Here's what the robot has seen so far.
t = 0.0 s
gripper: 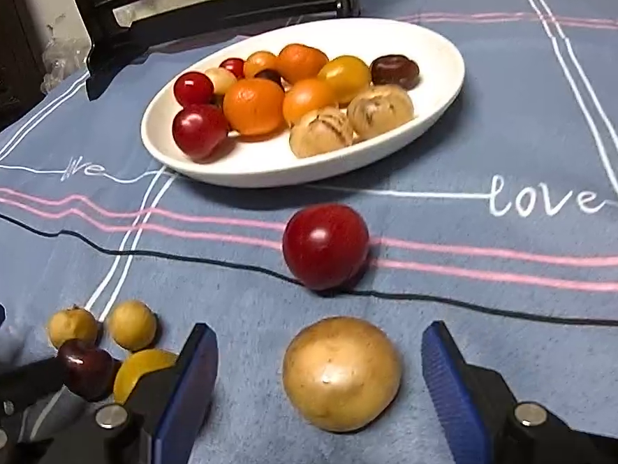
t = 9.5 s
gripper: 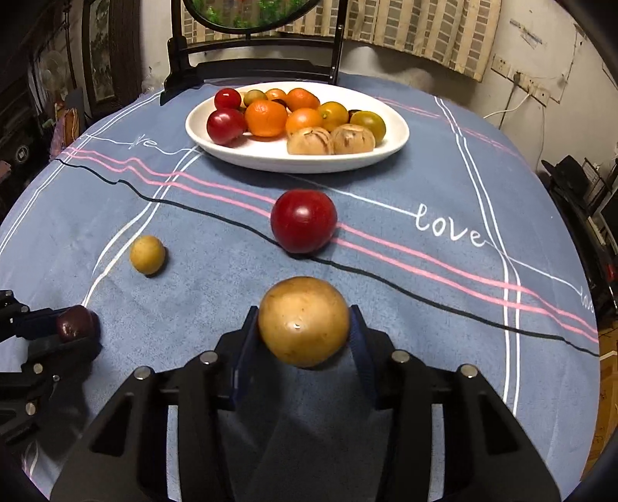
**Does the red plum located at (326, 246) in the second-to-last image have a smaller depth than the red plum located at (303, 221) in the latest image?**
no

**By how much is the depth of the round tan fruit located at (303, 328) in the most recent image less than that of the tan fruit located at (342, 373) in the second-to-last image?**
4.8cm

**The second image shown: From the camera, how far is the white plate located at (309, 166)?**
17.1cm

